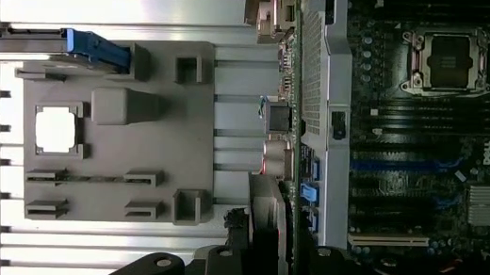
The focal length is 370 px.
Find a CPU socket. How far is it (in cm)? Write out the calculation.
Position in the image: (449, 56)
Edge pixels: (409, 62), (487, 62)
Apparent size = 487 - 409 = 78 px
Real size ≈ 8.7 cm
Distance = focal length · real size / apparent size = 370 · 8.7 / 78 = 41.3 cm
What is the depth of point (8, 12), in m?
0.428
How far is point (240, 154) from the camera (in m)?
0.430
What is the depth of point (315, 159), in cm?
30.0
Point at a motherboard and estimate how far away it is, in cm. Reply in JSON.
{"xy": [449, 118], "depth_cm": 40.7}
